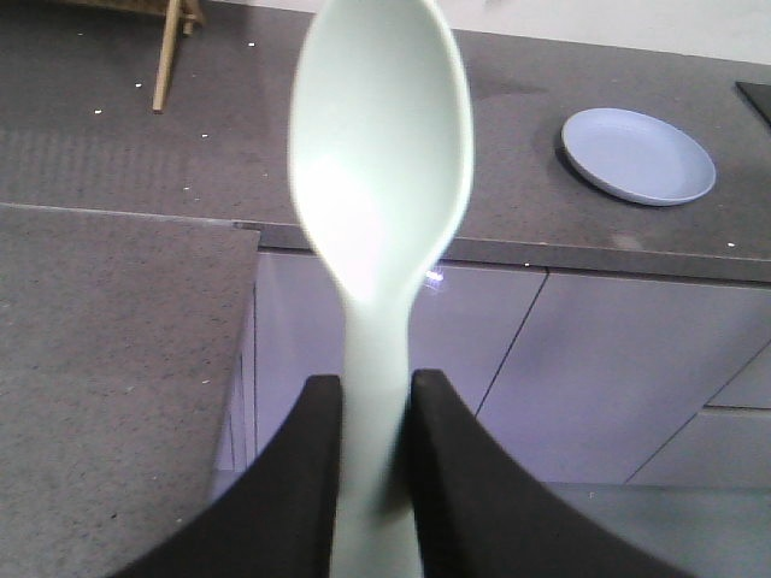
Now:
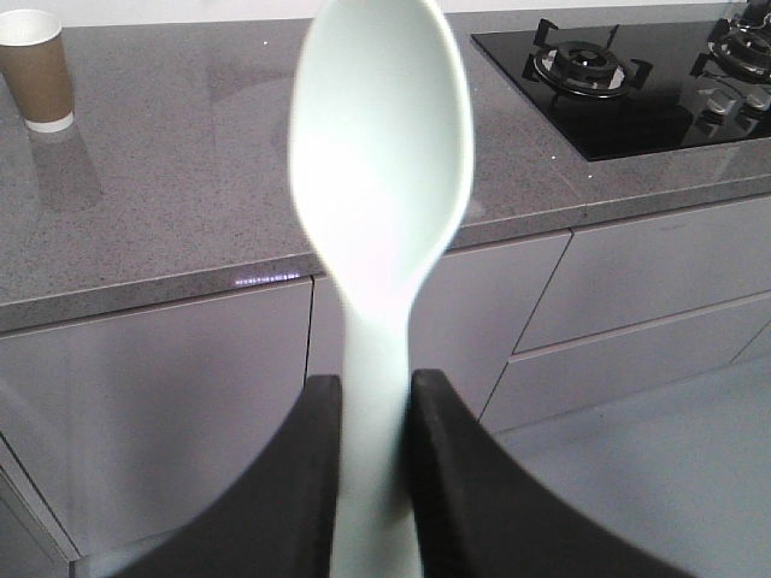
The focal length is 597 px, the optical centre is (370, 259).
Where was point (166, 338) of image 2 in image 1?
hidden
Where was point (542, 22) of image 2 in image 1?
out of view
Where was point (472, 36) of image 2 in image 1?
[737, 84]
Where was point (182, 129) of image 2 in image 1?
hidden
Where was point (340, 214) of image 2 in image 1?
moved
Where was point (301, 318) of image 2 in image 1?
[525, 306]
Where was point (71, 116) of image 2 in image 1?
hidden
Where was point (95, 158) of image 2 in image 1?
hidden
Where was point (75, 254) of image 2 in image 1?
hidden
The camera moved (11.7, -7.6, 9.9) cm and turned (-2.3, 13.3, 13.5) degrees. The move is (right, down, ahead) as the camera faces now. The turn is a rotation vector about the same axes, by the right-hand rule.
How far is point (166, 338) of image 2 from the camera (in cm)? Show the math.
Same point in image 1: hidden, so can't triangulate
Depth by eye ≈ 72.9 cm
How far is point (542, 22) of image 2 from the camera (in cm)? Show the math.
Same point in image 1: out of view, so can't triangulate
Depth by eye ≈ 108.7 cm
